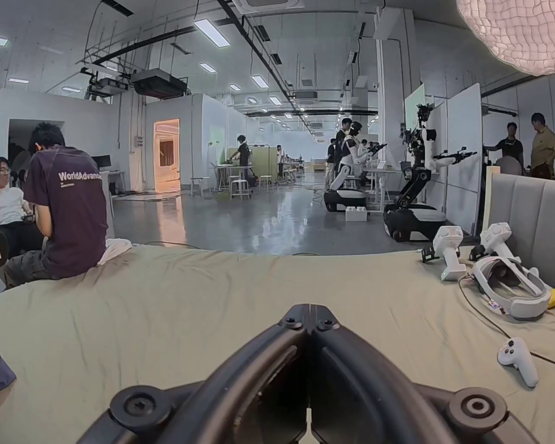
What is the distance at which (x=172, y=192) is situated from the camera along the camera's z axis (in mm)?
6867

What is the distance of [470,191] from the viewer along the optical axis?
2.177 m

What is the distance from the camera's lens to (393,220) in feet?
7.990

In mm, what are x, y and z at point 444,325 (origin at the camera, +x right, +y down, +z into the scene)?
(399, 271, 476)

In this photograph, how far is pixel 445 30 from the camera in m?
4.112

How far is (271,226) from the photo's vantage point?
3.479 meters

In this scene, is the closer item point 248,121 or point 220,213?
point 220,213

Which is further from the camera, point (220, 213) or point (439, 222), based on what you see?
point (220, 213)

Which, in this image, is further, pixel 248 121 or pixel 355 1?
pixel 248 121

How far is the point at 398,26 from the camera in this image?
4.263 metres

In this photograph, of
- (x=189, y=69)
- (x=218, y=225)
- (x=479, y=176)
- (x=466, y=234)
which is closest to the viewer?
(x=479, y=176)

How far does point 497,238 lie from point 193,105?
758.4cm

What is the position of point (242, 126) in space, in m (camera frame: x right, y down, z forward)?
(-1.189, -3.004, 7.348)

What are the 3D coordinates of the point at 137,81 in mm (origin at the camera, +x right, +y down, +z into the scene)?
(-3975, -3637, 5289)

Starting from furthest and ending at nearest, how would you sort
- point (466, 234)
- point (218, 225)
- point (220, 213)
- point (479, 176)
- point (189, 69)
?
point (189, 69) > point (220, 213) > point (218, 225) > point (466, 234) > point (479, 176)

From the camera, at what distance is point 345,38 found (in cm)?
544.9

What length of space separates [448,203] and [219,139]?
660.1 cm

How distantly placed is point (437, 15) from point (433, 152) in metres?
5.276

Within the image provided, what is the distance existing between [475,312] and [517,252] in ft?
1.351

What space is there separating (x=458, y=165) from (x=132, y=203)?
22.225ft

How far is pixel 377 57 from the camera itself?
489.3cm

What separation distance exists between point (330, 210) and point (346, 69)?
17.020ft

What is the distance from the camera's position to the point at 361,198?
147.27 inches
